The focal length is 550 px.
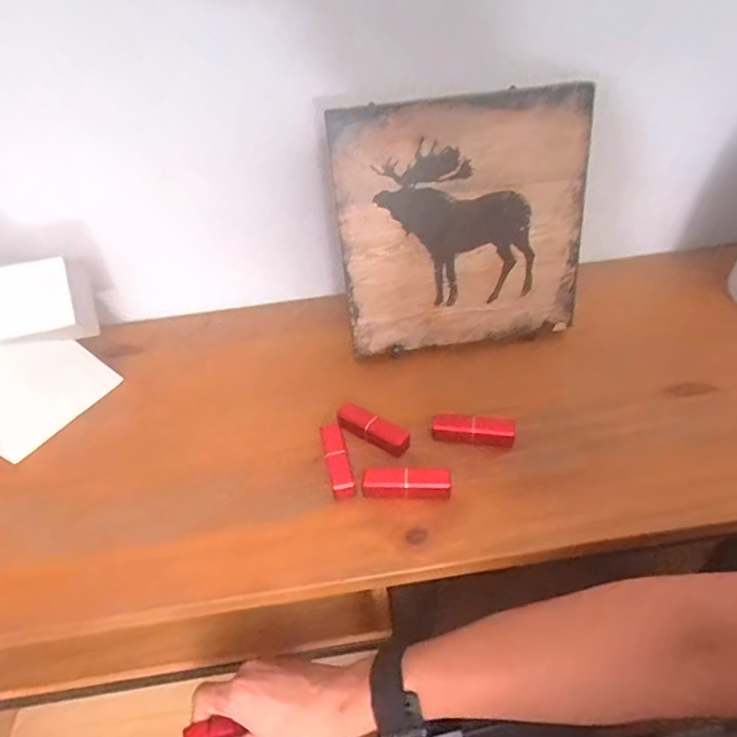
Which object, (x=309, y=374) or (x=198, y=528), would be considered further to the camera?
(x=309, y=374)

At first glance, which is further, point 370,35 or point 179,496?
point 370,35

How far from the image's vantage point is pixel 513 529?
47.2cm

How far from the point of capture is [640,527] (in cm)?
46.2

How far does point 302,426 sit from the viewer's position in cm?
58.4

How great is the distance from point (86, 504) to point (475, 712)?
37.8 cm

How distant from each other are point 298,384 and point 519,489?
10.34 inches

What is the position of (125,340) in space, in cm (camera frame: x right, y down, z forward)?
(-31.3, -3.6, 71.2)

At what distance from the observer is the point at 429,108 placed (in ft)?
1.66

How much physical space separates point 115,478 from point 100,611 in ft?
0.47

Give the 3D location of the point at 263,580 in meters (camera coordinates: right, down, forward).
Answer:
(-0.085, 0.171, 0.446)

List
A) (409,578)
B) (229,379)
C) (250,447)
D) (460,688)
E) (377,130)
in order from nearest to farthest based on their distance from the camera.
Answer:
(460,688)
(409,578)
(377,130)
(250,447)
(229,379)

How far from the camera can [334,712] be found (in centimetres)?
42.5

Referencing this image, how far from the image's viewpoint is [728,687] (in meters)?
0.33

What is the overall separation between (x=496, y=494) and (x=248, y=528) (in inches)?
8.72

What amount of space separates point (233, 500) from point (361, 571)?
143mm

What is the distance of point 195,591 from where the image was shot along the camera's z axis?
0.44 metres

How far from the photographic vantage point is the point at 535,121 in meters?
0.52

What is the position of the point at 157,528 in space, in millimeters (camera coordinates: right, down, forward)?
(-188, 143, 494)

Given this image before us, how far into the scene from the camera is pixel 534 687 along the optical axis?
38.5 centimetres

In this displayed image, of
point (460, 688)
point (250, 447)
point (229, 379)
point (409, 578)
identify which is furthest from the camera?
point (229, 379)

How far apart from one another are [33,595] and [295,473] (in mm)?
234
